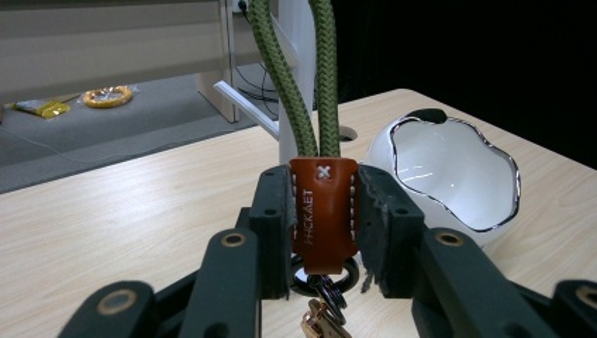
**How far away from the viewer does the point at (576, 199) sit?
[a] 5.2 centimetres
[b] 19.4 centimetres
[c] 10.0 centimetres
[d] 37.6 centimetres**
[d]

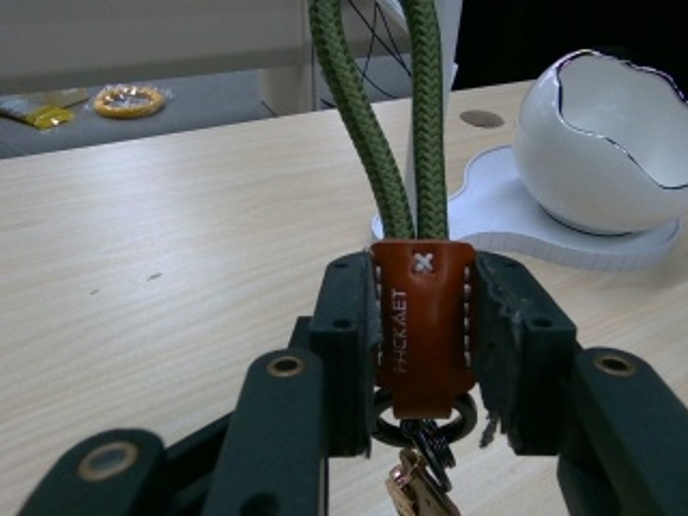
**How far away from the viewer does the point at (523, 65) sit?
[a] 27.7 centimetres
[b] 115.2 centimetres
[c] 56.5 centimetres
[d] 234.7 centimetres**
[b]

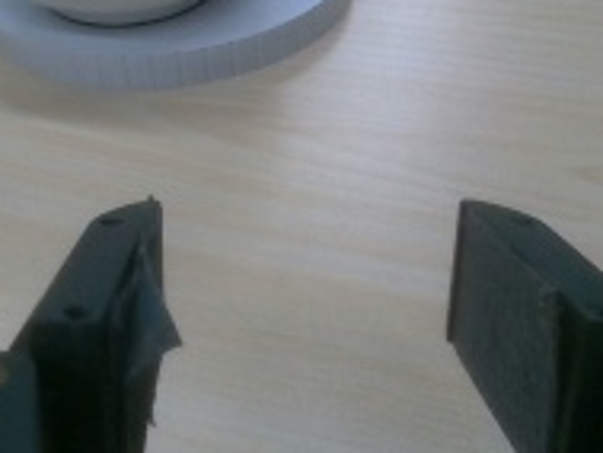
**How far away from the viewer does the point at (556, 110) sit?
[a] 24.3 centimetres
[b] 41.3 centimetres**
[a]

